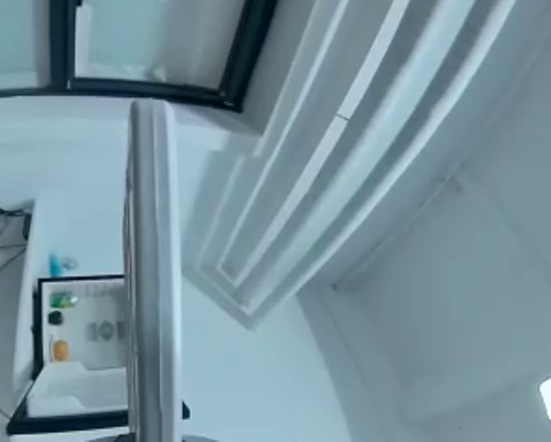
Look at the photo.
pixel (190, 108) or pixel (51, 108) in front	pixel (51, 108)
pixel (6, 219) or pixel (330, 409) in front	pixel (6, 219)
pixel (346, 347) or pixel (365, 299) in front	pixel (346, 347)
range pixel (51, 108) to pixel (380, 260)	2.34 meters
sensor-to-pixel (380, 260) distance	2.35 meters
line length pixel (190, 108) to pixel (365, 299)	1.93 meters
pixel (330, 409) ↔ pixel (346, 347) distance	0.52 meters
